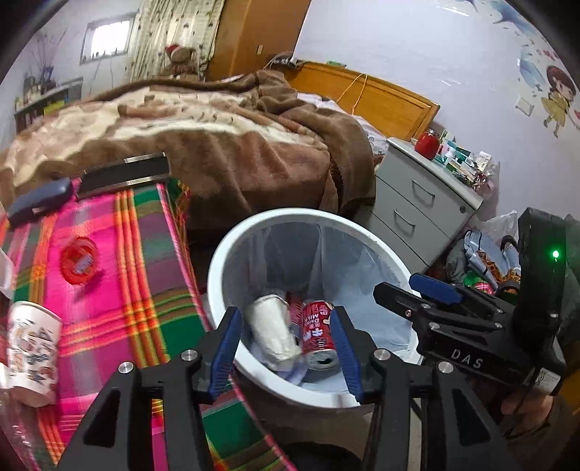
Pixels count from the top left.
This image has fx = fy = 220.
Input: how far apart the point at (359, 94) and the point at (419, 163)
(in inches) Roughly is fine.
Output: 30 in
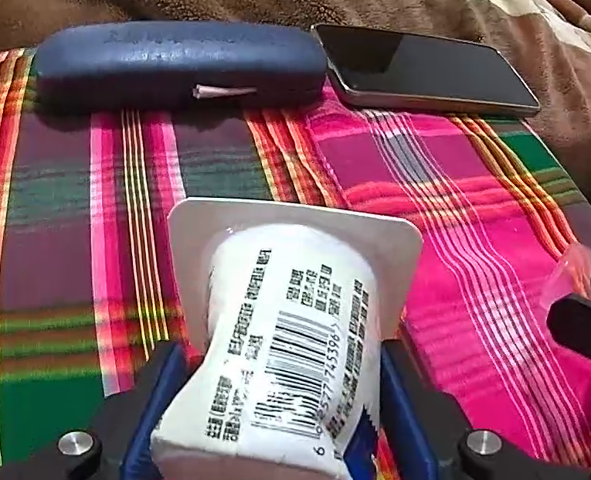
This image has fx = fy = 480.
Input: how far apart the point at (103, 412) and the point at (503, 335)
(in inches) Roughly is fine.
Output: 6 in
